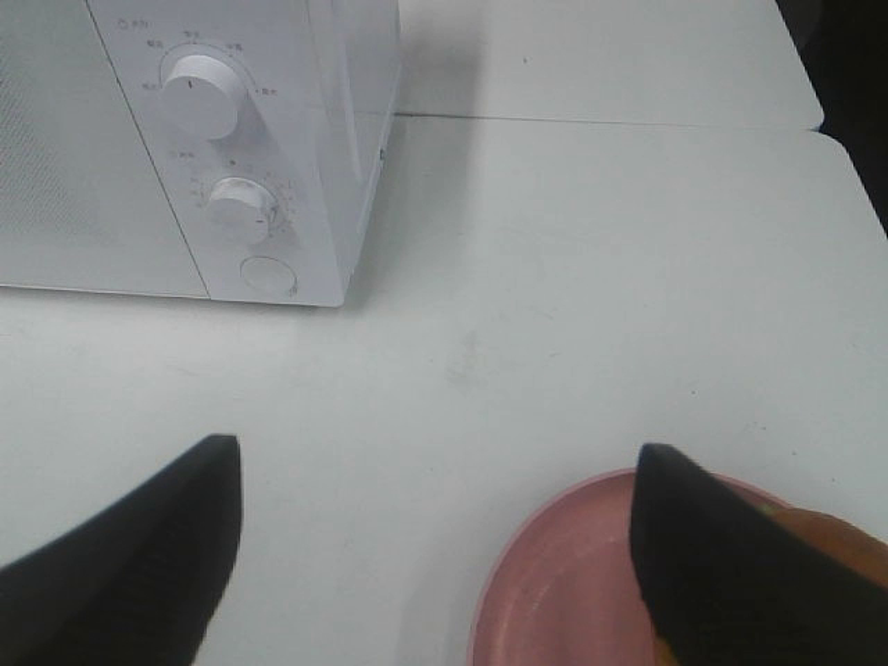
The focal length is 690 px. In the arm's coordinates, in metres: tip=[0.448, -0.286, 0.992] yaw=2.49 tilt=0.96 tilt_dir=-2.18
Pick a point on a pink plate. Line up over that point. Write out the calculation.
Pink plate: pixel (555, 598)
Where the gripper would land: below the picture
Offset right in the picture ≈ 0.049 m
Offset up in the picture ≈ 0.035 m
Picture right, in the arm's axes = (cos(yaw), sin(yaw)) = (cos(2.49), sin(2.49)) = (-0.795, 0.606)
Picture up, in the arm's axes = (-sin(yaw), cos(yaw)) = (-0.606, -0.795)
Move = offset right * picture right + offset up * picture up = 0.049 * (-0.795, 0.606) + 0.035 * (-0.606, -0.795) = (-0.060, 0.002) m
New position = tip + move = (0.448, -0.286) + (-0.060, 0.002) = (0.388, -0.284) m
Length of the move = sqrt((-0.060)^2 + 0.002^2) = 0.060 m
Lined up before moving (within 0.02 m)? 0.060 >= 0.02, so no
